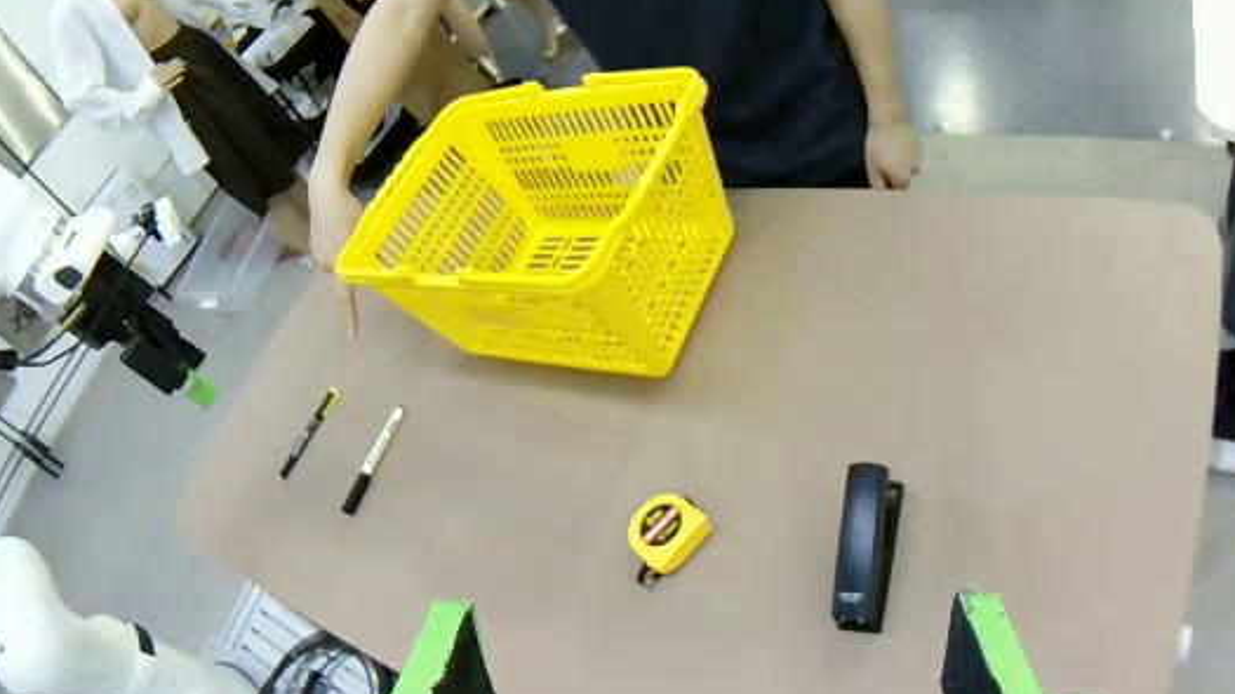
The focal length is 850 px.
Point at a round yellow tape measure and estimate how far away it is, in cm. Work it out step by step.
Position in the image: (669, 528)
Endpoints: (641, 558), (692, 503)
Span in the image = √((692 − 641)² + (558 − 503)²) = 75 px
Actual span ≈ 6.0 cm
Depth = focal length × actual span / span in the image = 850 × 6.0 / 75 = 68.0 cm
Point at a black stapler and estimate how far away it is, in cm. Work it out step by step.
Position in the image: (873, 499)
Endpoints: (856, 628), (877, 465)
Span in the image = √((877 − 856)² + (628 − 465)²) = 164 px
Actual span ≈ 11.6 cm
Depth = focal length × actual span / span in the image = 850 × 11.6 / 164 = 60.1 cm
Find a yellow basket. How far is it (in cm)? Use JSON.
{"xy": [553, 229], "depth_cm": 100.0}
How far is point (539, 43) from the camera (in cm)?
334.7
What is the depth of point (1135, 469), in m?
0.567
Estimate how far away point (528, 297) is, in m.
0.705
